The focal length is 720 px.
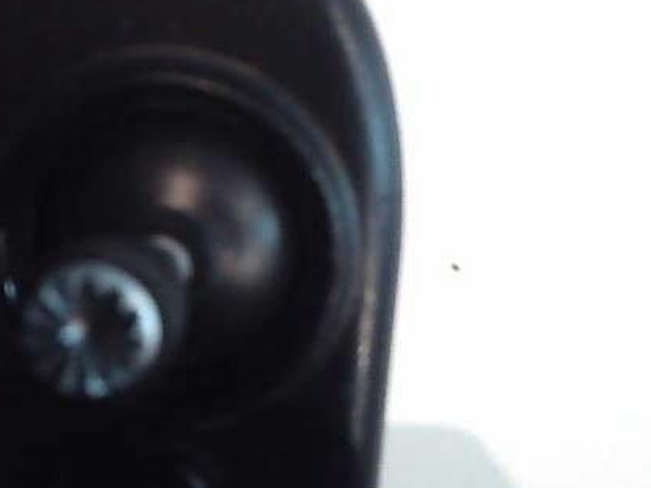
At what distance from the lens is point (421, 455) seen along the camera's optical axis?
114 millimetres

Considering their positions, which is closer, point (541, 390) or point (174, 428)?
point (174, 428)

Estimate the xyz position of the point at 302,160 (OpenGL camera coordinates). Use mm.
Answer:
(-2, 8, -65)

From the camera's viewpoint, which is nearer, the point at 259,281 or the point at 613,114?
the point at 259,281

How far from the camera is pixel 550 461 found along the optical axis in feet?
0.374

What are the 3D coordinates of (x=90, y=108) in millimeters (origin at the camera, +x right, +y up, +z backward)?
(-21, 12, -64)

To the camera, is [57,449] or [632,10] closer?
[57,449]

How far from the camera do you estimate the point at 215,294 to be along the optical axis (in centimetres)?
6.5

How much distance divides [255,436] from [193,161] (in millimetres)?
27

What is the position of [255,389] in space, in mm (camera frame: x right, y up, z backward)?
(-7, -14, -68)

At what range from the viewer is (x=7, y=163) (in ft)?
0.212

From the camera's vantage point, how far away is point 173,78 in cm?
6.4

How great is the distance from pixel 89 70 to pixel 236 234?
2.0 centimetres

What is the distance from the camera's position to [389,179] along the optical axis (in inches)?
2.68

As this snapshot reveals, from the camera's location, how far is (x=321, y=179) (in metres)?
0.065

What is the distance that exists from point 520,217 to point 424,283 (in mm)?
16

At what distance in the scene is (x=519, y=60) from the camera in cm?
9.6

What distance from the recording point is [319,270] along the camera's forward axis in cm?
6.7

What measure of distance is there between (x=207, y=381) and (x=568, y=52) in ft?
0.206

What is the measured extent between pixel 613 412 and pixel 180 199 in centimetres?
7.8

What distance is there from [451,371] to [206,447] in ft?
0.165
